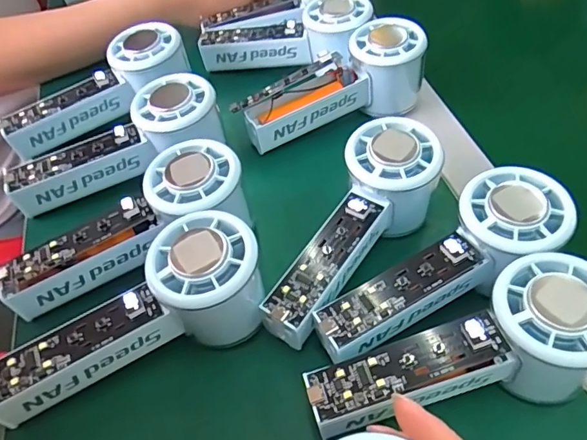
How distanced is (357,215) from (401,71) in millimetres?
148

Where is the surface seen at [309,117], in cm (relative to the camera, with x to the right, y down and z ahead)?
(1.3, -7.9, 37.9)

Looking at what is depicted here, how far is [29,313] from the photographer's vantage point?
11.27 inches

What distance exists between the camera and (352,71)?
0.389 meters

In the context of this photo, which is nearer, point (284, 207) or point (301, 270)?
point (301, 270)

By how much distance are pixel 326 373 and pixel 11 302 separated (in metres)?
0.179

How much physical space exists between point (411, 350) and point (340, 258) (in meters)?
0.067

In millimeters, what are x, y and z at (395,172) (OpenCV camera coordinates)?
(60, -28, 289)

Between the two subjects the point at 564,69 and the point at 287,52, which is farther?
the point at 564,69

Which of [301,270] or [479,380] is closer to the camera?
[479,380]

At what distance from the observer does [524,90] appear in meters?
1.817

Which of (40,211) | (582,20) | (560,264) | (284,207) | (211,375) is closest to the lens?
(560,264)

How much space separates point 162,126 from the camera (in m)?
0.323

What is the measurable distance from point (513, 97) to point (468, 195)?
180.1 centimetres

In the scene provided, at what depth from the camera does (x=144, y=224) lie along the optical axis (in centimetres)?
28.7

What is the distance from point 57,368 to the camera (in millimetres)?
241

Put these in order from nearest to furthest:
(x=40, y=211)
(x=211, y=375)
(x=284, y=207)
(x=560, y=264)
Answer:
1. (x=560, y=264)
2. (x=211, y=375)
3. (x=40, y=211)
4. (x=284, y=207)

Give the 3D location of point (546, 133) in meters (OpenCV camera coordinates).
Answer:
(0.965, -0.328, 1.882)

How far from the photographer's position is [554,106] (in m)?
1.818

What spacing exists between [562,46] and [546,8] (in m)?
0.152

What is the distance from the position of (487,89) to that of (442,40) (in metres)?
0.263

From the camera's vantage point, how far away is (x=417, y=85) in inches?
15.83

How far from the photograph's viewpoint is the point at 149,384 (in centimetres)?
26.6
